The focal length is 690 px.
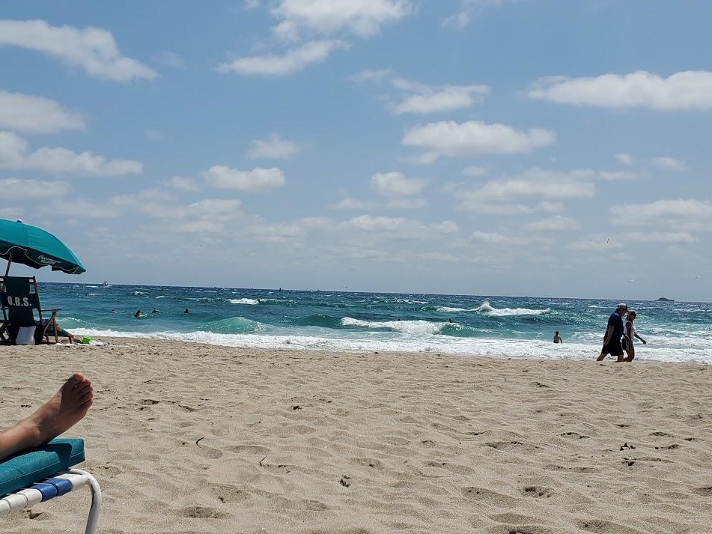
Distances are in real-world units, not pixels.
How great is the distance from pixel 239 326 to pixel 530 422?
17981mm

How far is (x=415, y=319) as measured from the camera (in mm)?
31068

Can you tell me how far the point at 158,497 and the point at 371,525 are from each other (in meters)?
1.08

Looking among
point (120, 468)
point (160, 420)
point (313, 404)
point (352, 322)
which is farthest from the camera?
point (352, 322)

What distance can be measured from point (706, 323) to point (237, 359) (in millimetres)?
33000

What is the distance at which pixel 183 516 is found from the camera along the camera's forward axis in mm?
3098

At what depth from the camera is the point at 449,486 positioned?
3.76 metres

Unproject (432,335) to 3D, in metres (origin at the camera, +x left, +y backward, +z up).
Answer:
(-2.58, -23.71, -2.37)

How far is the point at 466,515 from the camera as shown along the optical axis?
3326 mm

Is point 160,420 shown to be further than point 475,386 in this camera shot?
No

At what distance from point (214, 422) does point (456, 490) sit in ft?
6.87

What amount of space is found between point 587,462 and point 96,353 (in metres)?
7.94

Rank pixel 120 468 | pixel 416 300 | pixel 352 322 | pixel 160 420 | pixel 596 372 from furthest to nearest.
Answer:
pixel 416 300, pixel 352 322, pixel 596 372, pixel 160 420, pixel 120 468

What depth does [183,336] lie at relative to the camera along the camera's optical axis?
19.1m

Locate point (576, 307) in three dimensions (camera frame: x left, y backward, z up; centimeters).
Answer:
(-1731, -5548, -330)

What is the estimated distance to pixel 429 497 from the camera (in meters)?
3.56

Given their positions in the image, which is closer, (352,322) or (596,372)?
(596,372)

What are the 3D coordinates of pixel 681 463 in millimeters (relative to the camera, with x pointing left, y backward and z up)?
(-2064, -4464, -1261)

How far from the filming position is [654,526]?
3250mm

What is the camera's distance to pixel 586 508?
11.4 ft

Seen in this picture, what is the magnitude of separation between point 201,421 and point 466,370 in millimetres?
5331

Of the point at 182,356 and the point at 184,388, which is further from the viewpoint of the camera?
the point at 182,356

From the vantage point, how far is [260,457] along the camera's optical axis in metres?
4.13
